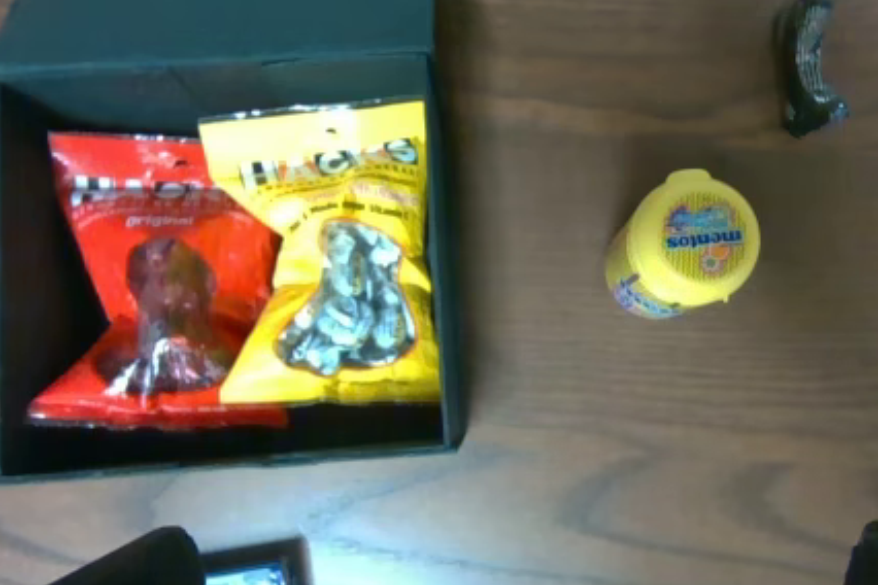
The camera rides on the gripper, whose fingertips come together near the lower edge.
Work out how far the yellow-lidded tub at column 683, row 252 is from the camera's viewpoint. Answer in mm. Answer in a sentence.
The yellow-lidded tub at column 683, row 252 has a depth from the camera of 285 millimetres.
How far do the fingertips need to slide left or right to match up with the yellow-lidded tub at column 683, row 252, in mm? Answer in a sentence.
The TCP must translate sideways to align with the yellow-lidded tub at column 683, row 252, by 68 millimetres right.
